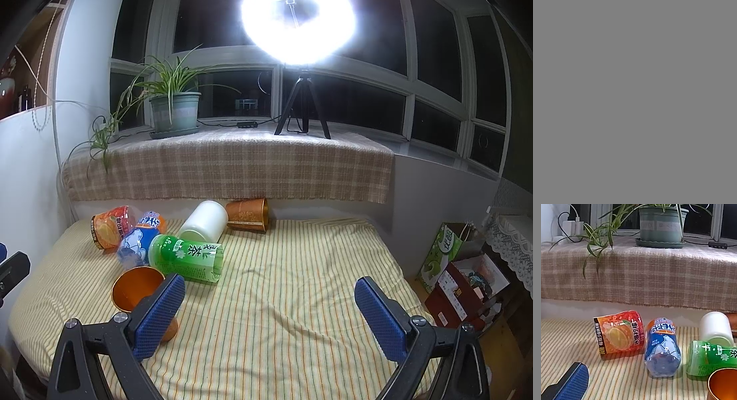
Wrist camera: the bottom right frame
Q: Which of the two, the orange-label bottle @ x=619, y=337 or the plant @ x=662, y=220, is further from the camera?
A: The plant.
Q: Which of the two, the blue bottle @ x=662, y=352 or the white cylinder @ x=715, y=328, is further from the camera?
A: The white cylinder.
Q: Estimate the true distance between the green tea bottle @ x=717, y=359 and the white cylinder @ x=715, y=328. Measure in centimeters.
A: 8.2 cm.
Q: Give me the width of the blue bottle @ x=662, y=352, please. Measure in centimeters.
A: 5.8 cm.
